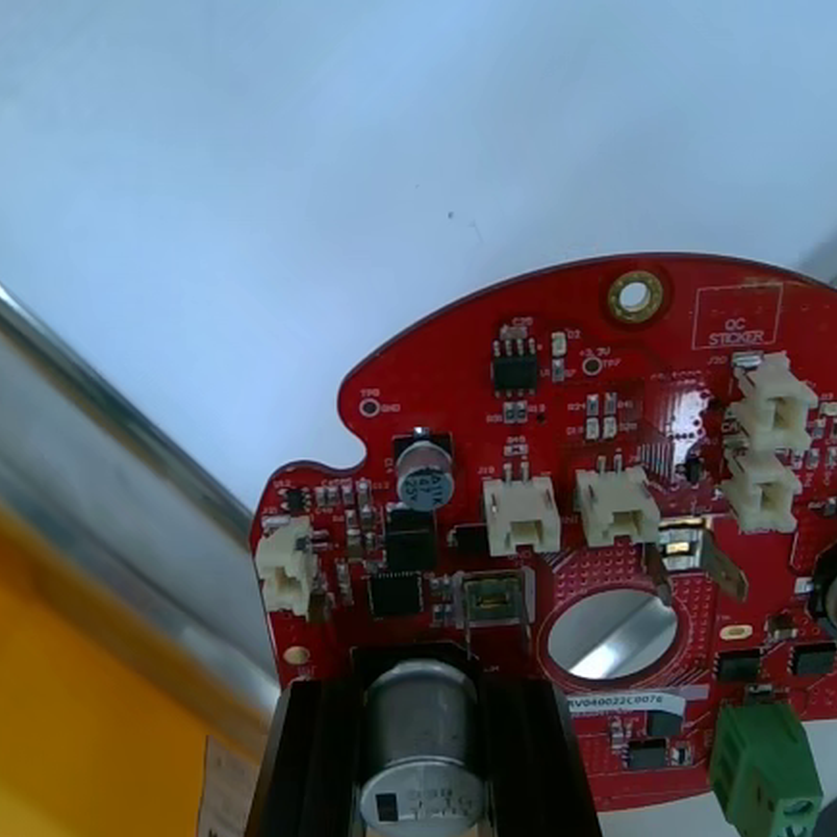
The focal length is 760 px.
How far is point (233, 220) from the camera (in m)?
0.163
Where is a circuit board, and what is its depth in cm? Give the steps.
Location: (487, 474)
Edges: (265, 493), (824, 550)
Size in pixels = sqrt((824 - 265)^2 + (550 - 493)^2) = 562 px
True size ≈ 8.0 cm
Depth = focal length * true size / size in pixels = 760 * 8.0 / 562 = 10.8 cm
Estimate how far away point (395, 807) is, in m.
0.095
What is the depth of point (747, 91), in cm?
17.6
